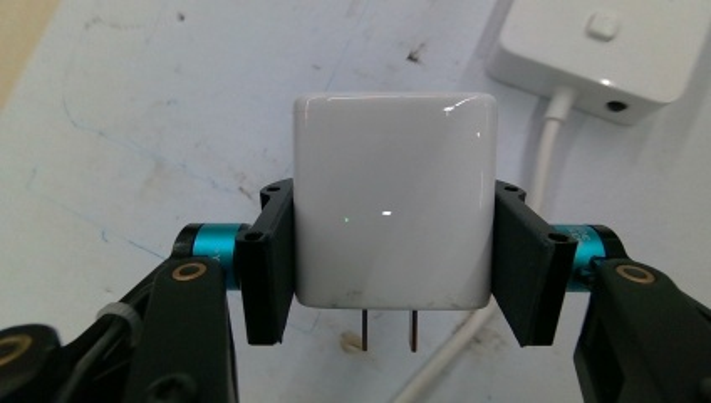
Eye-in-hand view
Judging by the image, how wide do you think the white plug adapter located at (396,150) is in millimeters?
49
